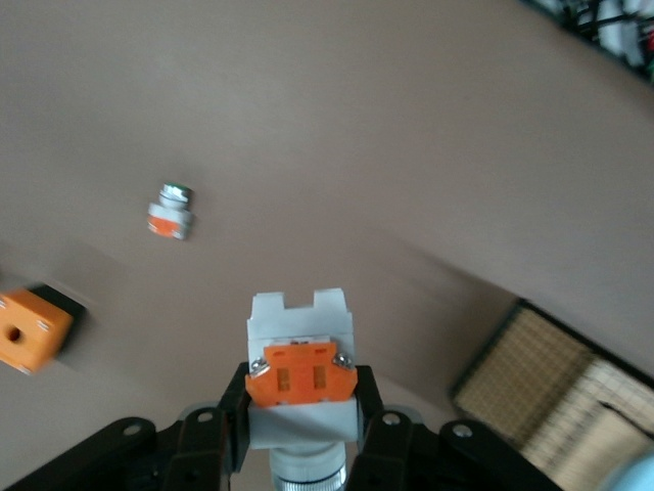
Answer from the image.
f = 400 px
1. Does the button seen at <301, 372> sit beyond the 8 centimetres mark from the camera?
yep
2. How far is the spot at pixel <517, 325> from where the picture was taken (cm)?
Around 49.0 centimetres.
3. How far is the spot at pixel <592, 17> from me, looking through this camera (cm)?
Looks like 43.4 centimetres.
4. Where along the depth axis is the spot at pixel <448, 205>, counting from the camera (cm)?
It's roughly 48.6 centimetres from the lens.
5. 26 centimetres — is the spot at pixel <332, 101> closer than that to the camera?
nope
